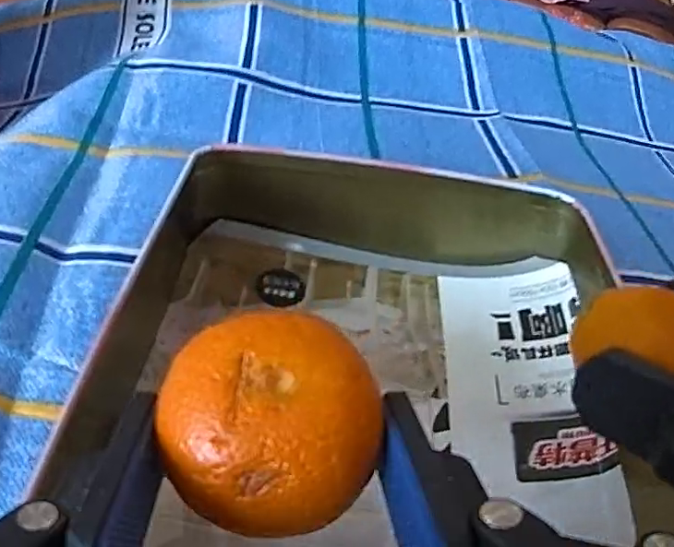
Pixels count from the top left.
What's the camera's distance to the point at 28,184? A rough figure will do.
9in
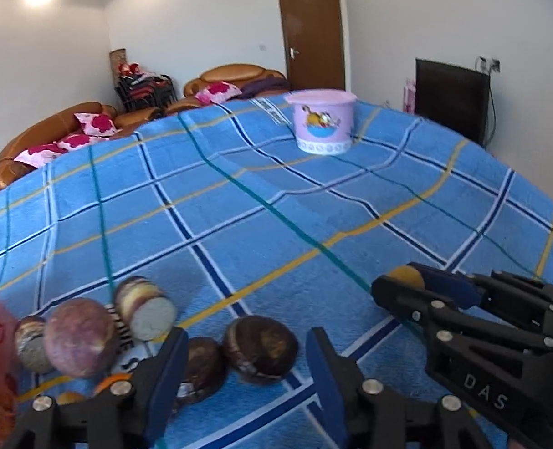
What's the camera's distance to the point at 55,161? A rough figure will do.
13in
